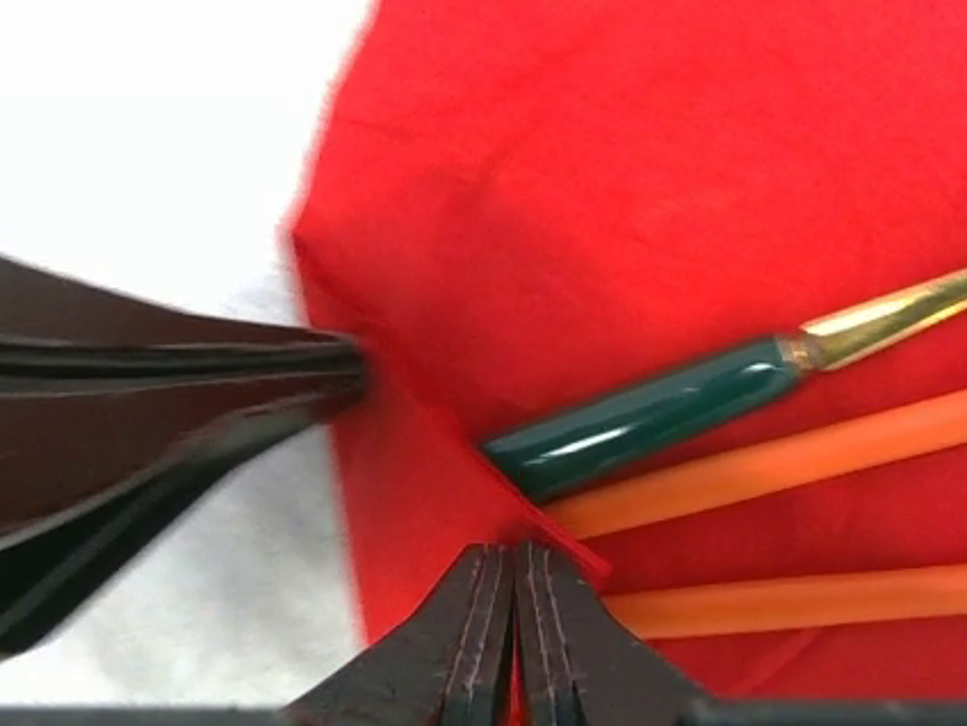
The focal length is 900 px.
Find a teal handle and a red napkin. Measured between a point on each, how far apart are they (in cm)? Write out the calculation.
Teal handle: at (569, 448), depth ≈ 15.5 cm
Red napkin: at (644, 133), depth ≈ 14.8 cm
Difference across the image ≈ 5.3 cm
Depth difference = 15.5 - 14.8 = 0.7 cm
Straight-line distance = √(difference across the image² + depth difference²) = √(5.3² + 0.7²) = 5.3 cm
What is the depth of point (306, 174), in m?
0.18
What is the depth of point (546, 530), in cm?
15.3
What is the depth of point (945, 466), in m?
0.14
